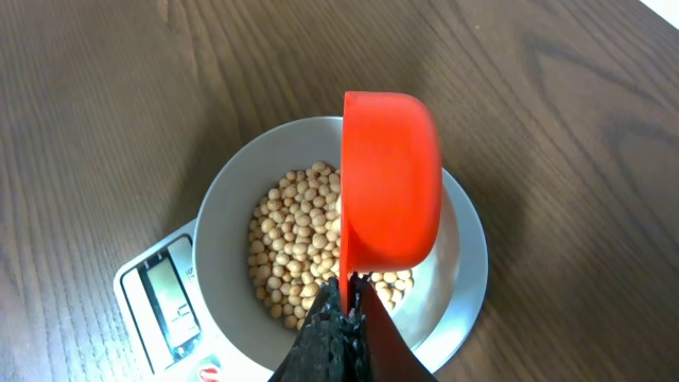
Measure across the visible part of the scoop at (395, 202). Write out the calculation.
True size ≈ 2.7 cm
Edge pixels: (342, 201), (440, 203)
Apparent size = √((440 - 342)² + (203 - 201)²) = 98 px
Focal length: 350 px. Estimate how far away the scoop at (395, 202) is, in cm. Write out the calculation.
Distance = focal length · true size / apparent size = 350 · 2.7 / 98 = 9.6 cm
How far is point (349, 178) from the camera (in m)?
0.095
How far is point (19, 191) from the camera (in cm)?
26.6
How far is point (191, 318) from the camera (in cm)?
20.9
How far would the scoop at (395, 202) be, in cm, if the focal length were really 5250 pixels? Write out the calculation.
Distance = focal length · true size / apparent size = 5250 · 2.7 / 98 = 144.6 cm
